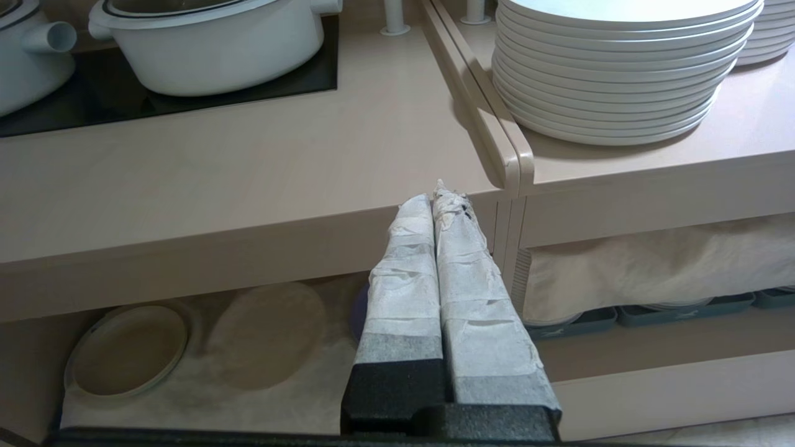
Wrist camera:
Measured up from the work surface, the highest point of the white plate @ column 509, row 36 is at ten centimetres.
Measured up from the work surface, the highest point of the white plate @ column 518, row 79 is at six centimetres.
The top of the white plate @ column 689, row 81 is seven centimetres above the work surface.
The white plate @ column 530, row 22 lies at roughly thirty-six centimetres from the camera.
